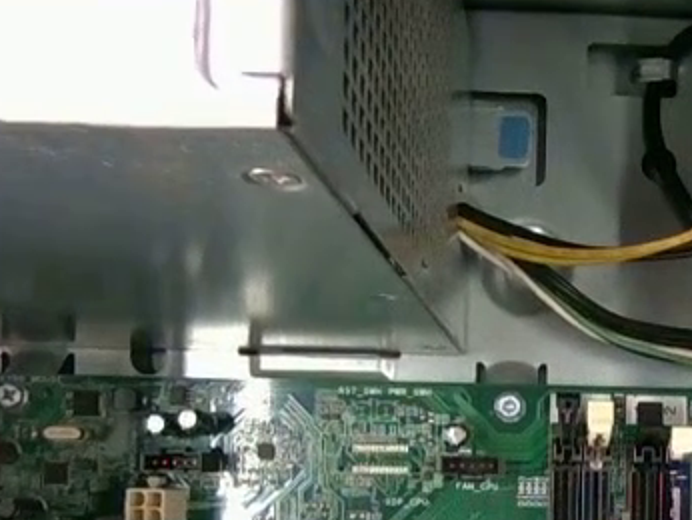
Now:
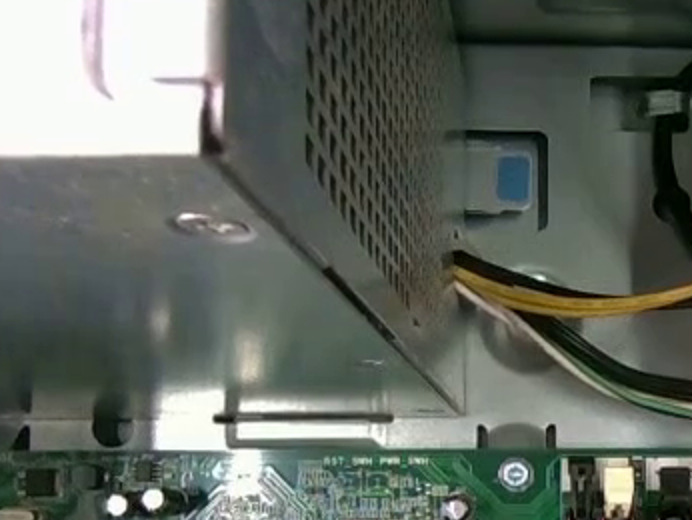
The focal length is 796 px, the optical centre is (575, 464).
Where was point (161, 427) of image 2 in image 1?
[191, 356]
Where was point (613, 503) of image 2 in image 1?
[595, 432]
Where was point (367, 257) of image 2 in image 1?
[386, 206]
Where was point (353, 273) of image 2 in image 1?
[375, 219]
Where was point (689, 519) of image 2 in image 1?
[661, 448]
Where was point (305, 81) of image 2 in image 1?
[342, 66]
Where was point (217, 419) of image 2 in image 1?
[241, 350]
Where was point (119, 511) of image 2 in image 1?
[156, 429]
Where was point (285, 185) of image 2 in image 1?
[328, 148]
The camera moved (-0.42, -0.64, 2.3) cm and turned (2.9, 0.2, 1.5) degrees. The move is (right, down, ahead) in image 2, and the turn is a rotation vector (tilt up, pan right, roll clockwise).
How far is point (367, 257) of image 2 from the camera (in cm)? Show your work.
In image 1: (386, 206)
Lens distortion: small
With the camera's turn undone = (386, 206) rotated by (-2.9, -0.2, -1.5) degrees = (380, 255)
Parallax in x = 380 - 367 = 13 px
Pixels from centre = 380 - 575 = -195 px
Depth = (focal length * move right - pixels from centre * move ahead) / parallax = (796 * (-0.42) - (-195) * 2.3) / 13 = (-334.32 - (-448.5)) / 13 = 114.18 / 13 = 8.8 cm
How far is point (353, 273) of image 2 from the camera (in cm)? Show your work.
In image 1: (375, 219)
Lens distortion: small
With the camera's turn undone = (375, 219) rotated by (-2.9, -0.2, -1.5) degrees = (369, 268)
Parallax in x = 369 - 353 = 16 px
Pixels from centre = 369 - 575 = -206 px
Depth = (focal length * move right - pixels from centre * move ahead) / parallax = (796 * (-0.42) - (-206) * 2.3) / 16 = (-334.32 - (-473.8)) / 16 = 139.48 / 16 = 8.7 cm
